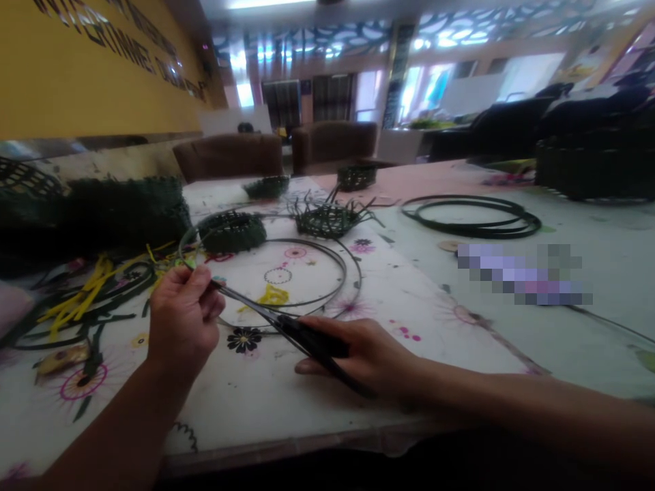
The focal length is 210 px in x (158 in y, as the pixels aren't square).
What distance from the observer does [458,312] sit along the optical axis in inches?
14.15

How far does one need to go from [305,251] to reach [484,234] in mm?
421

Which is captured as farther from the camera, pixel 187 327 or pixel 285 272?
pixel 285 272

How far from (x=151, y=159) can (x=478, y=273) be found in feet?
5.787

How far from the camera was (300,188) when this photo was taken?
0.967 meters

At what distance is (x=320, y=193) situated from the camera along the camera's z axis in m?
0.897

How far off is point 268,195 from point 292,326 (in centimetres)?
76.8

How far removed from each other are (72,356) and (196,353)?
0.861 feet

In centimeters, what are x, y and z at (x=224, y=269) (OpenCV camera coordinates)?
(-22.7, 7.2, 43.3)

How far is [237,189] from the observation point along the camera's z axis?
0.957 m

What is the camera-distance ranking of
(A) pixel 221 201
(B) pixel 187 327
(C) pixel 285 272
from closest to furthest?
1. (B) pixel 187 327
2. (C) pixel 285 272
3. (A) pixel 221 201

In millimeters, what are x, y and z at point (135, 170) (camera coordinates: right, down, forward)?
(-1069, -559, 1003)

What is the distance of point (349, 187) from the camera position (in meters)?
0.909

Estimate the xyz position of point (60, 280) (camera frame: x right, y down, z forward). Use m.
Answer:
(-0.602, 0.105, 0.361)

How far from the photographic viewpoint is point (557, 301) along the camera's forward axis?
422 mm

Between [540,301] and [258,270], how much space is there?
1.608 feet

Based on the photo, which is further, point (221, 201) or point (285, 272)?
point (221, 201)

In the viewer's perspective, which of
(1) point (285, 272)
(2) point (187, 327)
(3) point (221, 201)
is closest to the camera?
(2) point (187, 327)

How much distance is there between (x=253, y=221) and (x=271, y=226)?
132 mm

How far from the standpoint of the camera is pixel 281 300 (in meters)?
0.354

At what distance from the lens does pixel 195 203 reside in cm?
81.9

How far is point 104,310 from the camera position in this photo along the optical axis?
0.310 metres
